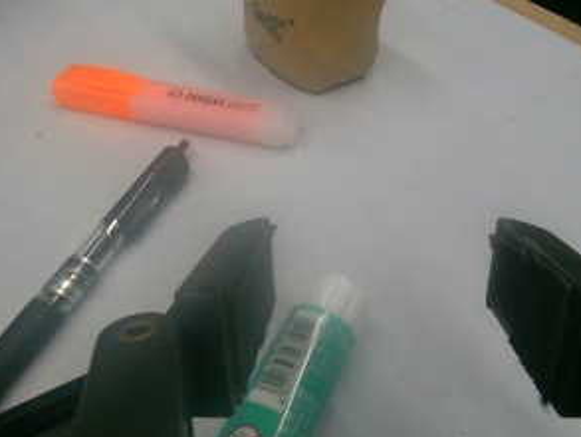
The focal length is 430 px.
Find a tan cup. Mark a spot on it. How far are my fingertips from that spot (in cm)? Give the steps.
Where the fingertips would meet: pixel (382, 263), depth ≈ 11.2 cm
Tan cup: pixel (312, 36), depth ≈ 22.8 cm
Forward = object depth − fingertip depth = 22.8 − 11.2 = 11.6 cm
Right of the fingertips ≈ -2.8 cm
Down from the fingertips ≈ -11.3 cm
Straight-line distance = √(forward² + right² + down²) = √(11.6² + (-2.8)² + (-11.3)²) = 16.4 cm
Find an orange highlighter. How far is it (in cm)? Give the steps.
Location: (102, 90)
Opposite edges: (55, 80), (298, 129)
Size in the image = √((298 − 55)² + (129 − 80)²) = 248 px
True size ≈ 12.1 cm
Depth = focal length × true size ÷ size in the image = 430 × 12.1 ÷ 248 = 21.0 cm
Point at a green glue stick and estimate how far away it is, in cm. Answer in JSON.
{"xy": [266, 436], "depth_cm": 11.0}
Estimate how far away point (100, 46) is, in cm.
25.4
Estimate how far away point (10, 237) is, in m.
0.165
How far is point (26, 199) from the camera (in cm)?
17.7
